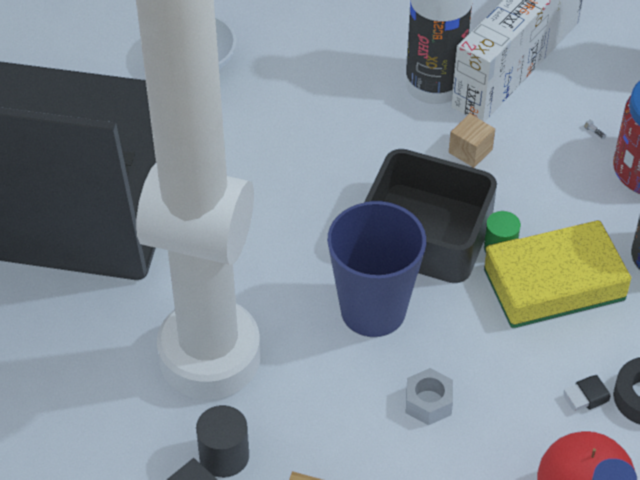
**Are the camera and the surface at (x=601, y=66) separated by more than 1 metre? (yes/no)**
yes

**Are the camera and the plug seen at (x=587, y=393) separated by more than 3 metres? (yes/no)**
no

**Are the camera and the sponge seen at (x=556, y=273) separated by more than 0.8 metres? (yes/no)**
yes

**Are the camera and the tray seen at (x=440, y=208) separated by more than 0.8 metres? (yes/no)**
yes

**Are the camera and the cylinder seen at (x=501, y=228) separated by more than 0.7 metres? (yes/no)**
yes

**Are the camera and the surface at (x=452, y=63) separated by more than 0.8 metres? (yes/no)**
yes

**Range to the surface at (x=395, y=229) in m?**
roughly 1.33 metres

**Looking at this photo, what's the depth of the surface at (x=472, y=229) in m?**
roughly 1.42 metres

